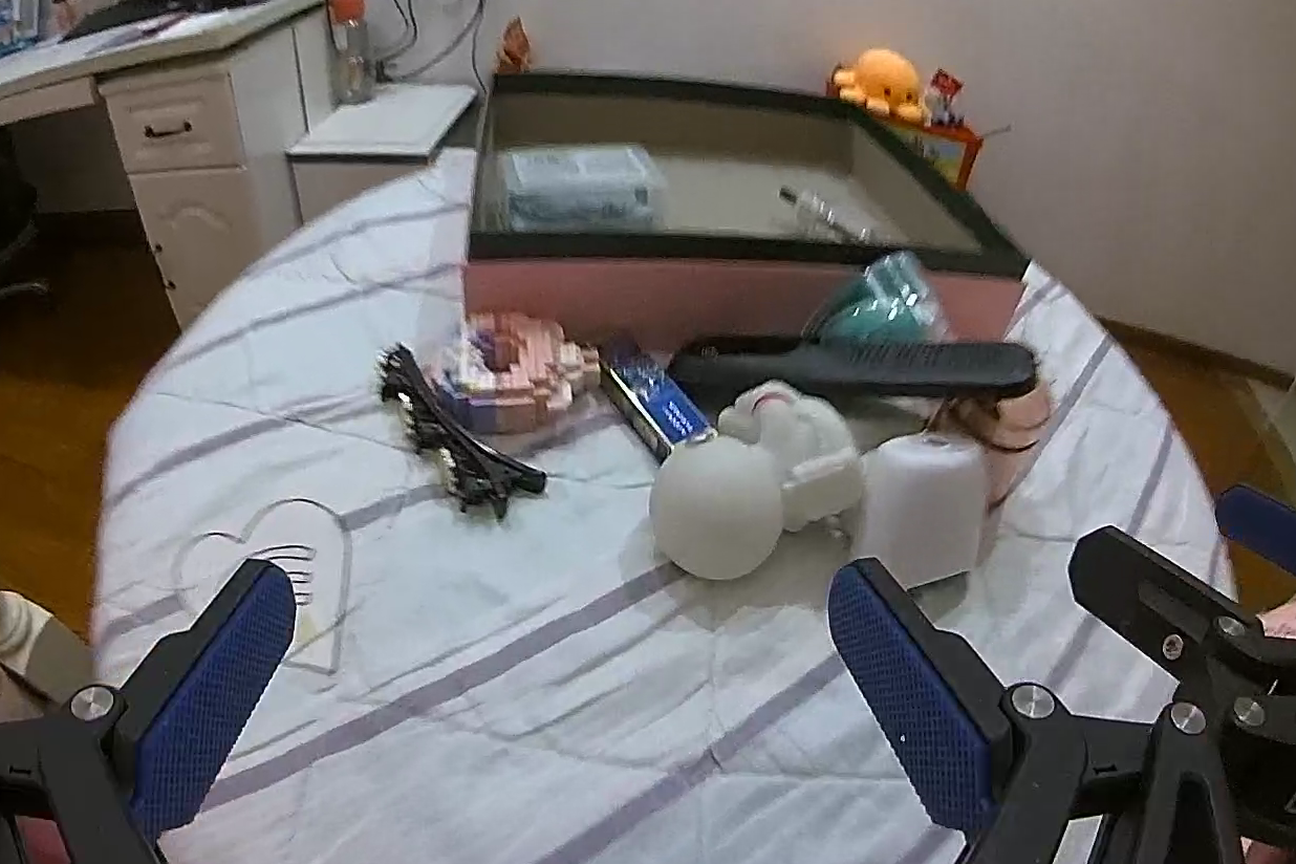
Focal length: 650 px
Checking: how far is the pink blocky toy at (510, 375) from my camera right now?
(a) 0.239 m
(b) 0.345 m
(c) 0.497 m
a
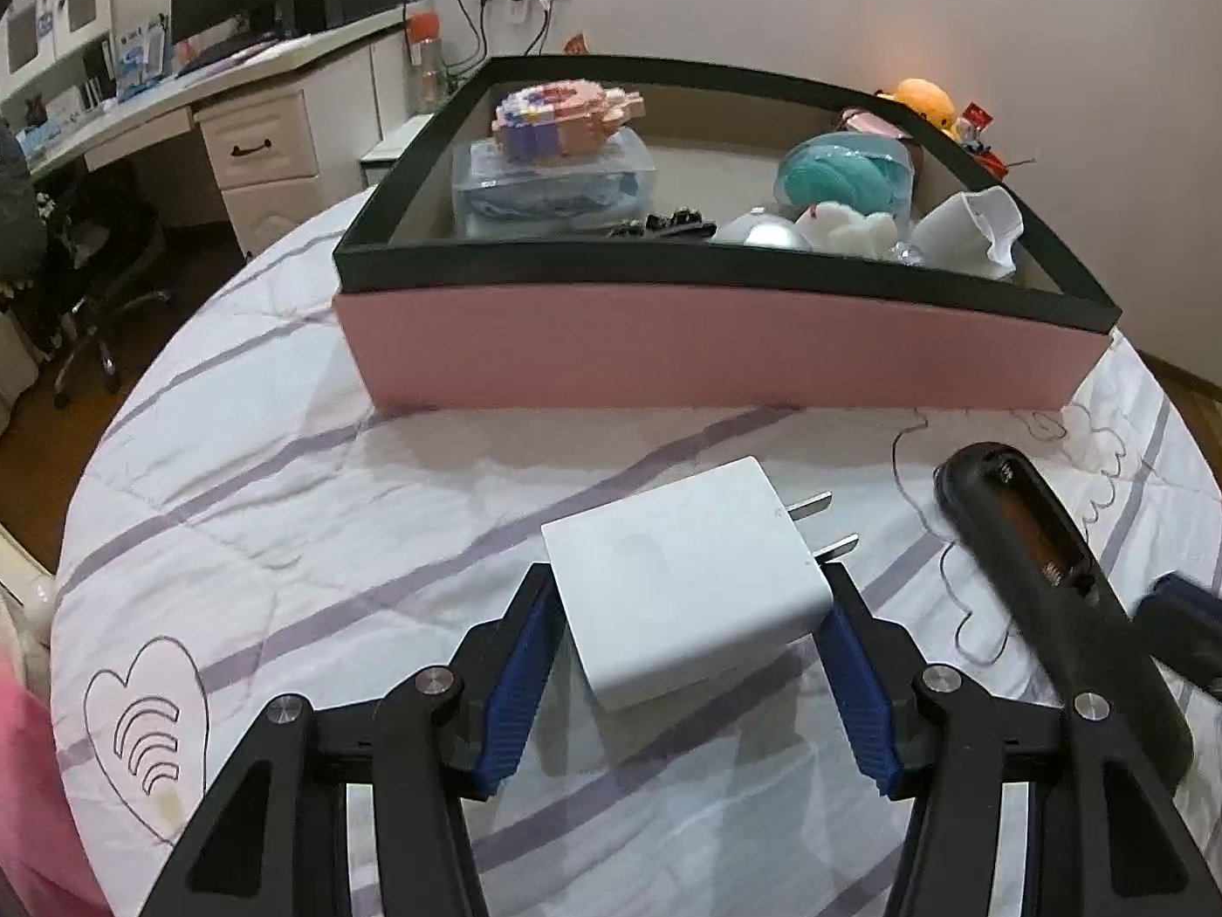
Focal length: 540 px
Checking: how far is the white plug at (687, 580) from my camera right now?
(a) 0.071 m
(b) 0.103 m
b
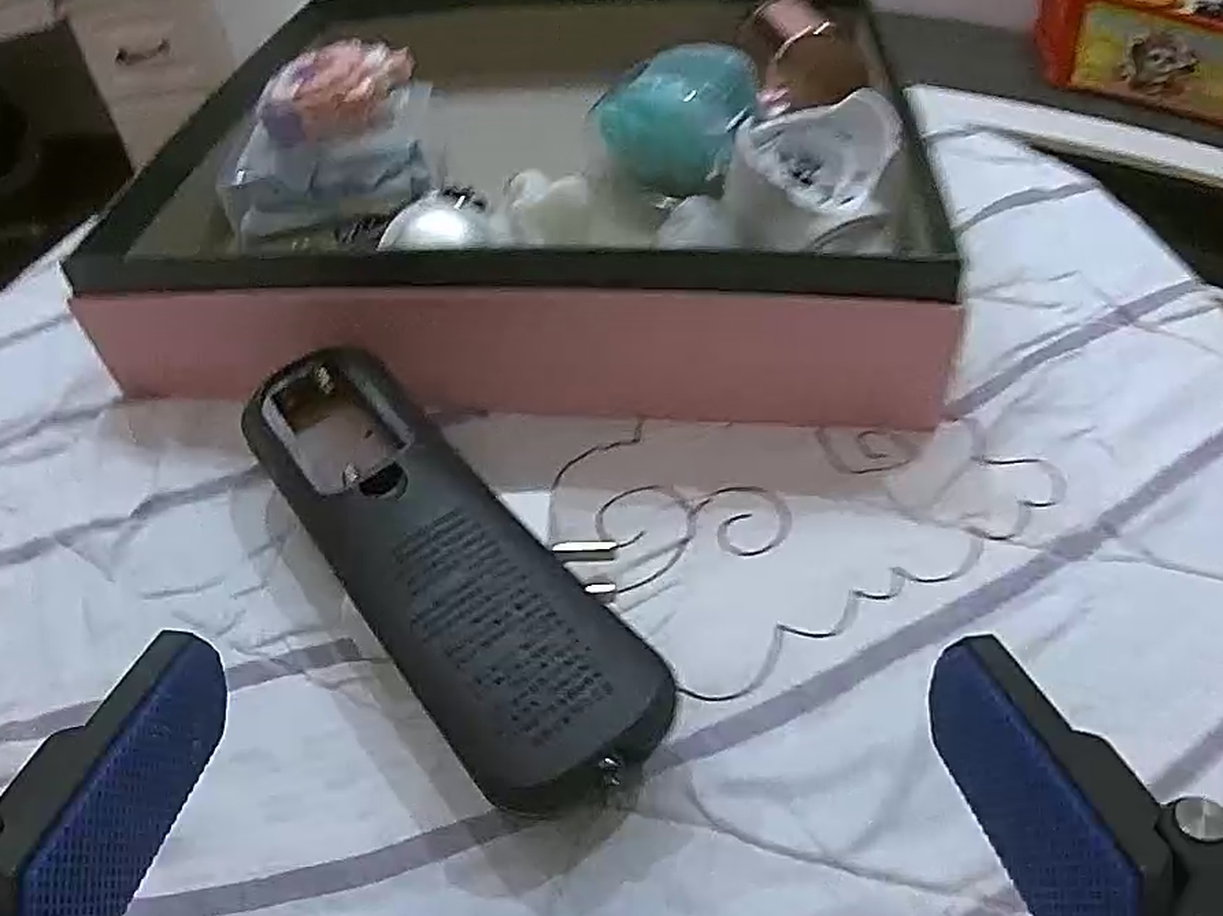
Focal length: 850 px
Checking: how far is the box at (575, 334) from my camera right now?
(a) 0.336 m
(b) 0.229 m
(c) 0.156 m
b
